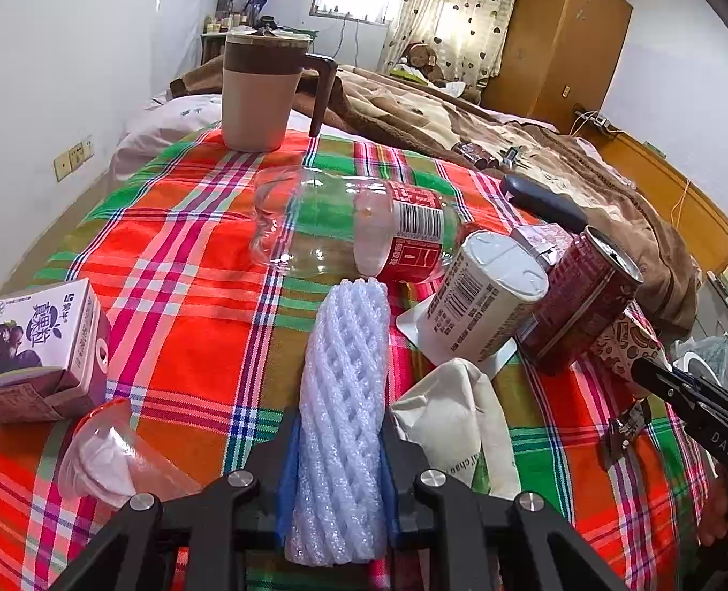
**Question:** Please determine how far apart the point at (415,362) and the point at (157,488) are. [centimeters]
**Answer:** 13 centimeters

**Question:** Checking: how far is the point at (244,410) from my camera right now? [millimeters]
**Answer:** 124 millimeters

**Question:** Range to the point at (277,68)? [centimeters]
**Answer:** 26 centimeters

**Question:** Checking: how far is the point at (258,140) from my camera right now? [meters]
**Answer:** 0.31 meters

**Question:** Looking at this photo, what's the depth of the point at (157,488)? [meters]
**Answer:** 0.08 meters

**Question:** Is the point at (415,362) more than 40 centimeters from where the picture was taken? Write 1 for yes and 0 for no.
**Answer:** 0

